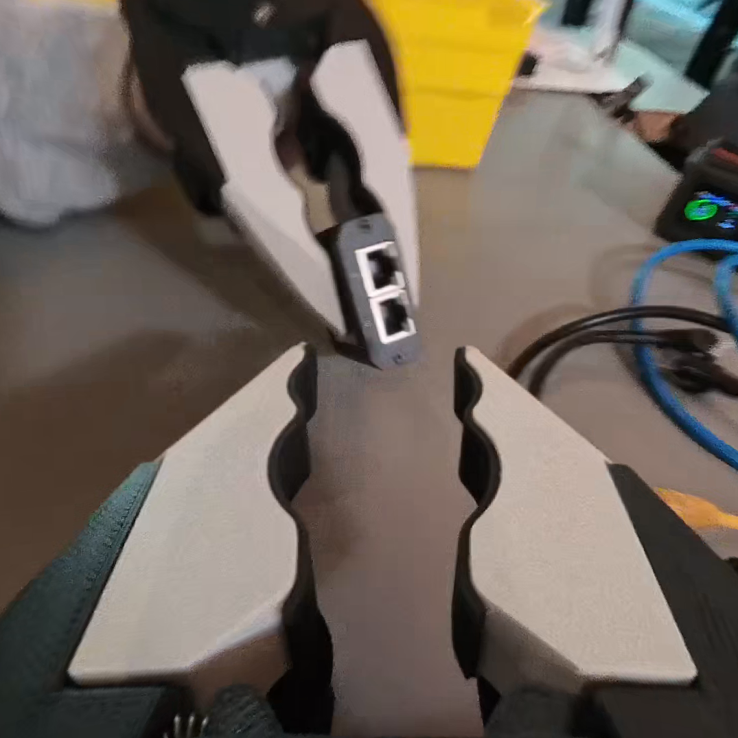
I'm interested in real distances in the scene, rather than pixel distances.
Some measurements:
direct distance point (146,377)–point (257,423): 144mm.
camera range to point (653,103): 581mm.
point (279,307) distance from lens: 270mm.
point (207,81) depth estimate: 196mm.
